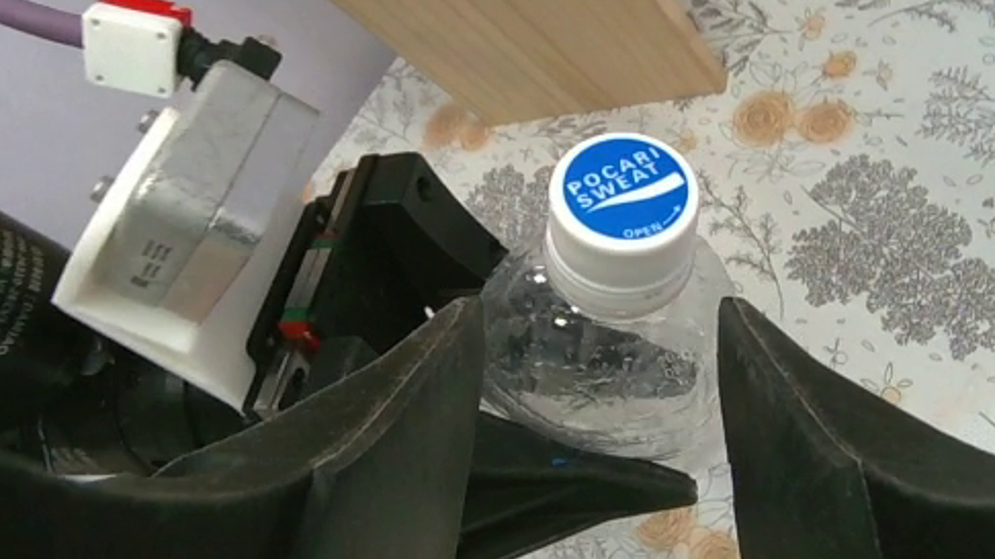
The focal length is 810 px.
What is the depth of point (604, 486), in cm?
22.9
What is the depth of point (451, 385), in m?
0.118
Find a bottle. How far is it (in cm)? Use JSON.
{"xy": [598, 310], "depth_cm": 16.8}
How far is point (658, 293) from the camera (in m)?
0.162
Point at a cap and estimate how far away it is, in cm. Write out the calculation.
Location: (621, 218)
Opposite edges: (621, 134), (621, 316)
Apparent size = 316 - 134 = 182 px
Real size ≈ 3.7 cm
Distance from the camera = focal length * real size / apparent size = 810 * 3.7 / 182 = 16.5 cm
